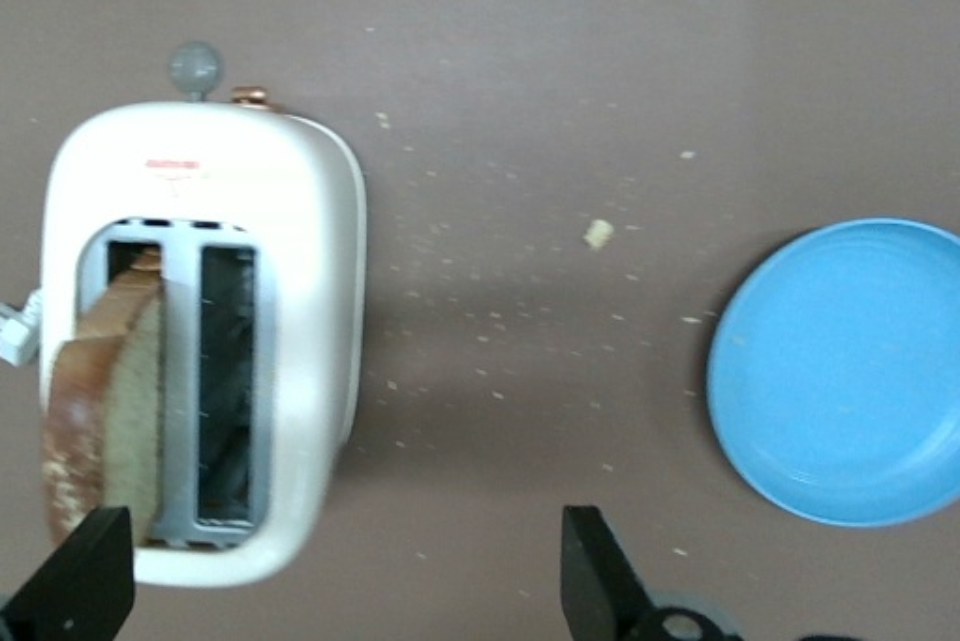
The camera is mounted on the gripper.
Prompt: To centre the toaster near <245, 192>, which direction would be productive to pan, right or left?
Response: left

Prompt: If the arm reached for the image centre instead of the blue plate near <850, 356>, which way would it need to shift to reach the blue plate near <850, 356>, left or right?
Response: right

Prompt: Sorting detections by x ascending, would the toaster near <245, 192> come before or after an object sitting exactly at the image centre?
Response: before

